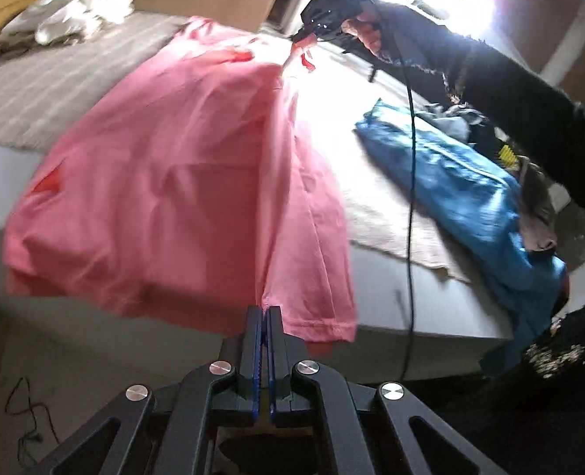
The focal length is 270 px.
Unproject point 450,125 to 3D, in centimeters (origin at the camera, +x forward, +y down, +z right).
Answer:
(43.1, -21.6, 31.6)

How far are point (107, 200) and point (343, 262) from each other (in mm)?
178

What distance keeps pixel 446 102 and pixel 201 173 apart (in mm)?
950

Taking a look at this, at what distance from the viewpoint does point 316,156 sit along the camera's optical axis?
0.274 m

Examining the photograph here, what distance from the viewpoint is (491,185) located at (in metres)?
0.330

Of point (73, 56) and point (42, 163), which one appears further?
point (73, 56)

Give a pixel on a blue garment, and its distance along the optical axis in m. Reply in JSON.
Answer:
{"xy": [466, 195], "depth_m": 0.331}

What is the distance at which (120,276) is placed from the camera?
5.28 inches

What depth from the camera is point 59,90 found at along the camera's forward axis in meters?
0.185

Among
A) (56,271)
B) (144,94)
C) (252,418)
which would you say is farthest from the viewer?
(144,94)

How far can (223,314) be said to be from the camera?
0.157 m

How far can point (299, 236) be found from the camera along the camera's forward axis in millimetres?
193

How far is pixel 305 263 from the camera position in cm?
18.5

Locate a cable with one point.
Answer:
(413, 164)

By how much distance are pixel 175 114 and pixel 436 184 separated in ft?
1.091

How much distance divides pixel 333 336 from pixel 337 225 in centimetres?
9.6

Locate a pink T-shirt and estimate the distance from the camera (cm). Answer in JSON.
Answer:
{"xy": [181, 174], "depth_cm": 19.0}

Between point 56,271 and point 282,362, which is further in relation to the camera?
point 56,271

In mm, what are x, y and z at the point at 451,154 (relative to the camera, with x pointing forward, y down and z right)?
(348, -126, 246)

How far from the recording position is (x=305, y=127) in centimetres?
30.3
